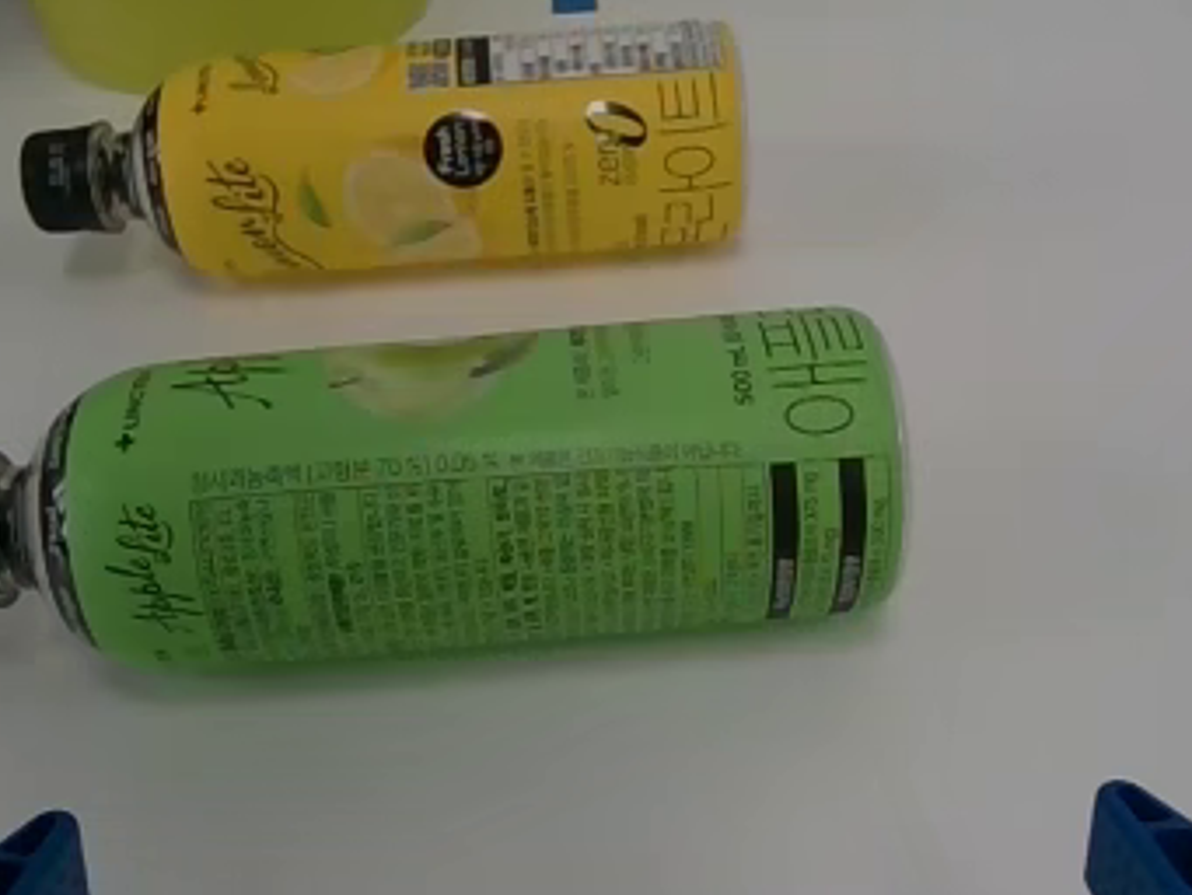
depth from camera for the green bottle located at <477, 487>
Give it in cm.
Along the camera's viewing axis, the green bottle located at <477, 487> is 25.4 centimeters out.
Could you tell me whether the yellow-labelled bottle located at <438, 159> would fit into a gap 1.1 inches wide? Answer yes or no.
no
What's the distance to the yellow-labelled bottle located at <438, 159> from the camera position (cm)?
Measured from the camera, the yellow-labelled bottle located at <438, 159> is 37.1 centimeters away.
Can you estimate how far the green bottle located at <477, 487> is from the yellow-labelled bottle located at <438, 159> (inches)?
Measured point to point, the yellow-labelled bottle located at <438, 159> and the green bottle located at <477, 487> are 5.8 inches apart.
